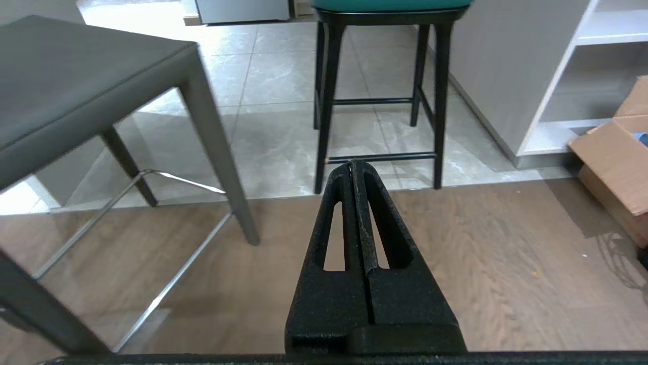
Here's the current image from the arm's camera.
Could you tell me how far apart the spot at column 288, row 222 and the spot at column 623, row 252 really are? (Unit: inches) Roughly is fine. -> Roughly 37 in.
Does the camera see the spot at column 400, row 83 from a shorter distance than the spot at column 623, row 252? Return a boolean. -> False
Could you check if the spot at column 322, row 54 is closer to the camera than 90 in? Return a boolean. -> True
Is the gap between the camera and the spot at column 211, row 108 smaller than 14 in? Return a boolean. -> False
